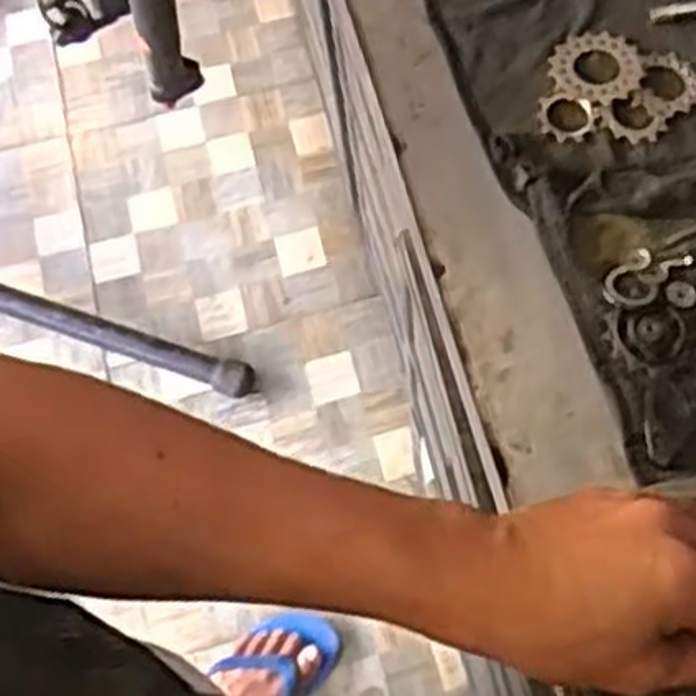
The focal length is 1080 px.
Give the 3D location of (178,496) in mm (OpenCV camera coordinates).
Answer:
(-63, 55, 429)

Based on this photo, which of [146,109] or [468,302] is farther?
[146,109]

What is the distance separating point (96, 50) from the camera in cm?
165.1

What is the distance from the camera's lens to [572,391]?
0.598 m

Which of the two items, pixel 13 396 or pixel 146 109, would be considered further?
pixel 146 109

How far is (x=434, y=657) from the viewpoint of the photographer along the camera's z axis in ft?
4.489

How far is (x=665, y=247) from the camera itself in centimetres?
62.0

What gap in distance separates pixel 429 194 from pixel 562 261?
9.2 cm

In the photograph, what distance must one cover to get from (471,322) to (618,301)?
0.085m

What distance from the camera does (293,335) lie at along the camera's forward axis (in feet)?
4.953

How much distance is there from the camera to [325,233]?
160.1 cm

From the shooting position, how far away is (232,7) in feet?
5.611

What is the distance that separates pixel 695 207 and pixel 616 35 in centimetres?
13.2

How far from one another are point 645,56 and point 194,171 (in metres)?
1.075

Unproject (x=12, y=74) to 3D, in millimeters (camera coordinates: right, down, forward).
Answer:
(-515, -424, 1694)

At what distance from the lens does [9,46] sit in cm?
170.0

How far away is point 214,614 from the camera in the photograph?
4.509 ft

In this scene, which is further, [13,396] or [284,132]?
[284,132]

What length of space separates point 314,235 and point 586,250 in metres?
1.008

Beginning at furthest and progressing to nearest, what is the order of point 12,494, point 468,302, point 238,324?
point 238,324 → point 468,302 → point 12,494

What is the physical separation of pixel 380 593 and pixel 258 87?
134.9 cm

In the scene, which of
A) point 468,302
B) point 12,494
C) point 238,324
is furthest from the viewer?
point 238,324

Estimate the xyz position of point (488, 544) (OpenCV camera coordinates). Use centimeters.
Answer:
(5.8, 7.9, 44.7)
